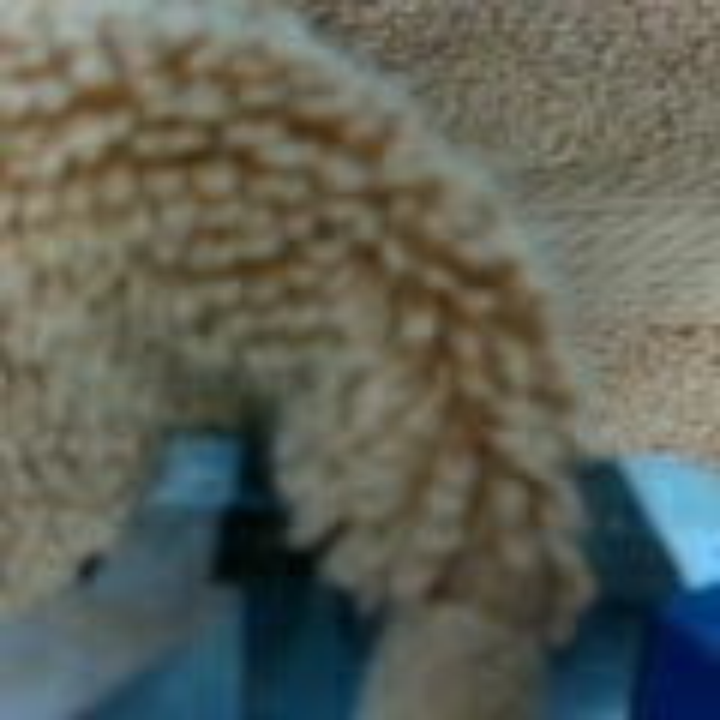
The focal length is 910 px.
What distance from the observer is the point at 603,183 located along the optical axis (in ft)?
0.43

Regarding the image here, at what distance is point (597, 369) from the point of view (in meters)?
0.15

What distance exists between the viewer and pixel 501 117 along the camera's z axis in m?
0.12

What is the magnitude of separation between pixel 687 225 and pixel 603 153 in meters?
0.02

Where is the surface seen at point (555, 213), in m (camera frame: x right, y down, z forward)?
(0.024, -0.026, 0.132)

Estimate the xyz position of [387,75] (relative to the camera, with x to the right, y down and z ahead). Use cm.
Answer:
(0.0, -4.0, 11.4)

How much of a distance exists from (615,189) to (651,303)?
23 mm

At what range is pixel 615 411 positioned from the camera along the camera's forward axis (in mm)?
153

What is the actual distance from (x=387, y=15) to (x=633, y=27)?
32 mm

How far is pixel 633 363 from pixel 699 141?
0.125 ft

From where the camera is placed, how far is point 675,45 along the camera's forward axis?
0.12 meters

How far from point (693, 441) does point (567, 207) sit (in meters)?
0.05

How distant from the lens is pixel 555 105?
12.0 centimetres

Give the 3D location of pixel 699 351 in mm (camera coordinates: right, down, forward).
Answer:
(51, -6, 151)

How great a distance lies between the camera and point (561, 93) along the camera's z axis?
120 mm

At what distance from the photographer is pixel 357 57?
11.3cm

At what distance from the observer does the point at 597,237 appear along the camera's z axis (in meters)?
0.14
